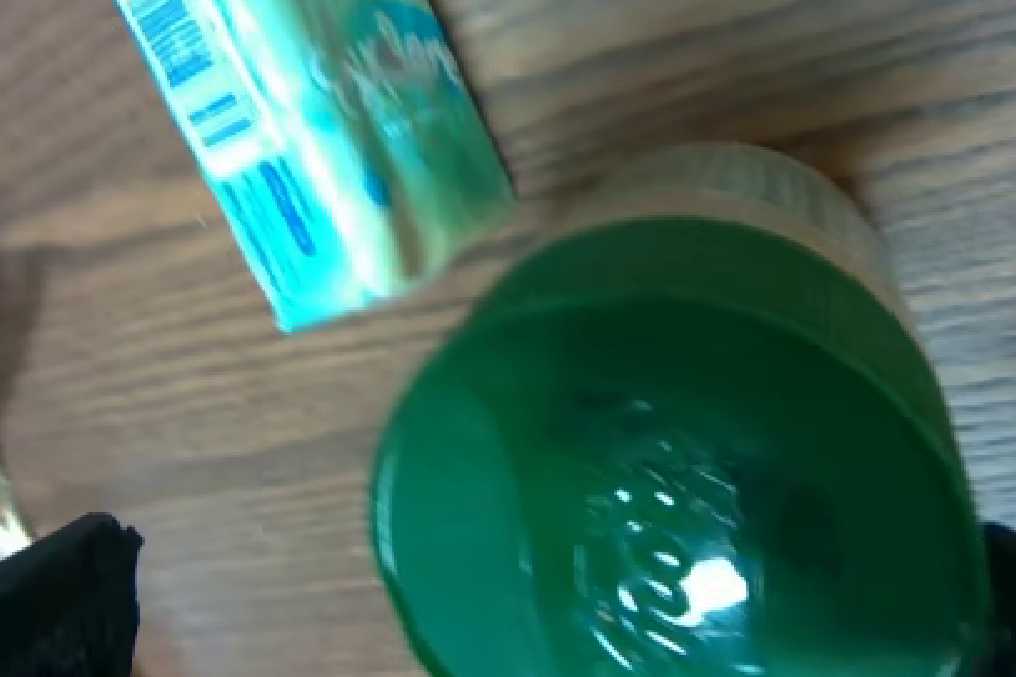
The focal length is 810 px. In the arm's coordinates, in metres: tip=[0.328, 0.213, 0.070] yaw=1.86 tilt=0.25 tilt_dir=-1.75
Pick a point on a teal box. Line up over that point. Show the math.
Teal box: pixel (285, 68)
Going straight down, the gripper lands at: (563, 560)
Offset right in the image ≈ -0.047 m
Offset up in the image ≈ 0.053 m
Image right, in the arm's axes = (cos(yaw), sin(yaw)) = (cos(1.86), sin(1.86)) = (-0.285, 0.958)
Image up, in the arm's axes = (-sin(yaw), cos(yaw)) = (-0.958, -0.285)
Move = offset right × image right + offset up × image up = -0.047 × (-0.285, 0.958) + 0.053 × (-0.958, -0.285) = (-0.037, -0.060) m
Target = tip + move = (0.328, 0.213) + (-0.037, -0.060) = (0.291, 0.153) m
Distance to move = √((-0.037)² + (-0.060)²) = 0.070 m
Lined up to begin with (within 0.02 m)? 0.070 ≥ 0.02, so no
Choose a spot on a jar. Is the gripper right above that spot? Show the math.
Jar: pixel (675, 493)
Going straight down, the gripper lands at: (563, 560)
Offset right in the image ≈ 0.013 m
Offset up in the image ≈ 0.017 m
Image right, in the arm's axes = (cos(yaw), sin(yaw)) = (cos(1.86), sin(1.86)) = (-0.285, 0.958)
Image up, in the arm's axes = (-sin(yaw), cos(yaw)) = (-0.958, -0.285)
Move = offset right × image right + offset up × image up = 0.013 × (-0.285, 0.958) + 0.017 × (-0.958, -0.285) = (-0.020, 0.008) m
Target = tip + move = (0.328, 0.213) + (-0.020, 0.008) = (0.308, 0.221) m
Distance to move = √((-0.020)² + 0.008²) = 0.022 m
Lined up (within 0.02 m)? 0.022 ≥ 0.02, so no
